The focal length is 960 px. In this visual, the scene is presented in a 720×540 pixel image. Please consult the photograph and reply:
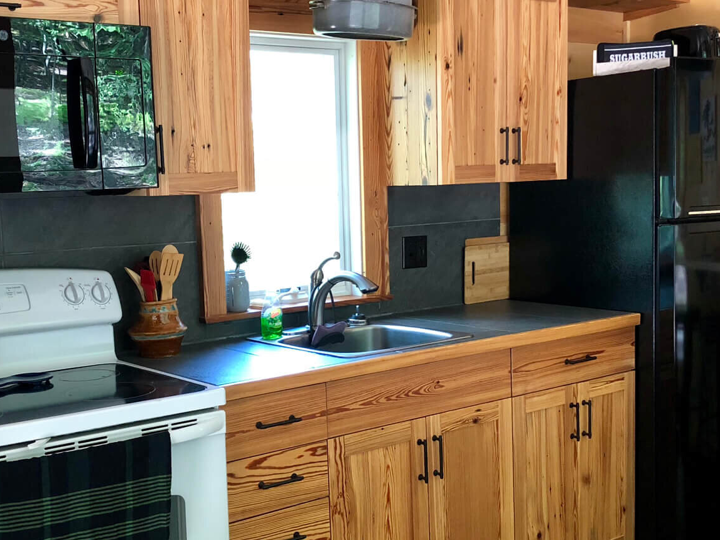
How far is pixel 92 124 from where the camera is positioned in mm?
2212

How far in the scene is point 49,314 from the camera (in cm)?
241

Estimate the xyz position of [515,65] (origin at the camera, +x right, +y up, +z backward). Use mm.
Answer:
(510, 672, -3177)

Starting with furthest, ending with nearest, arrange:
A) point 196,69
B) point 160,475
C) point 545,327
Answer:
point 545,327 → point 196,69 → point 160,475

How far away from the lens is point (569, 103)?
132 inches

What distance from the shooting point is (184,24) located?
247 centimetres

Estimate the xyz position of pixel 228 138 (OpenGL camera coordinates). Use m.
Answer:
(-0.35, 0.35, -2.57)

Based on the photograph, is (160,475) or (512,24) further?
(512,24)

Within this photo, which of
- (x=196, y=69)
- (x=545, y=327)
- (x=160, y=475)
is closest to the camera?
(x=160, y=475)

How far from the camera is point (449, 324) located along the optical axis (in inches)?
121

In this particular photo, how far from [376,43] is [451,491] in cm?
151

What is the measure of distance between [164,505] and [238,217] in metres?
1.20

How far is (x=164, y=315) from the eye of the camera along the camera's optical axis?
8.56 feet

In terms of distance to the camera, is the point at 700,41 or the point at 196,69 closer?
the point at 196,69

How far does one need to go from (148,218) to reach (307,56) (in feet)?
2.67

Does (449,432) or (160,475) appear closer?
(160,475)

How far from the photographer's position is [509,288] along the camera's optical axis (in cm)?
367

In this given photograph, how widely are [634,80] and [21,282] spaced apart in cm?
199

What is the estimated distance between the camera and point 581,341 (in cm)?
307

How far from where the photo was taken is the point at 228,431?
227 centimetres

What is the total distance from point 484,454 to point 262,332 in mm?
762

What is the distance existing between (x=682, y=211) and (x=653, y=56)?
0.52 m

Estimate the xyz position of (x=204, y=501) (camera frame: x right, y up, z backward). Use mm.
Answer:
(-351, -522, -2139)
